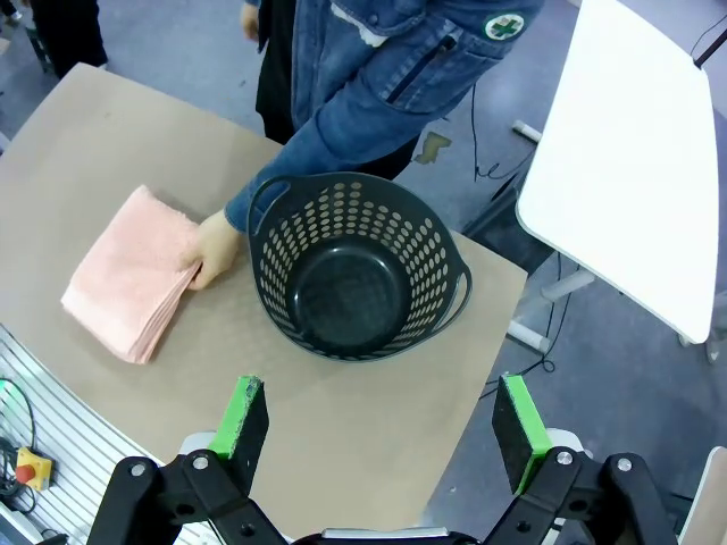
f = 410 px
range to pixel (626, 261) (inches):
30.4
depth at pixel (86, 350) (inches):
23.9
depth reading for pixel (453, 149) (inches):
73.8
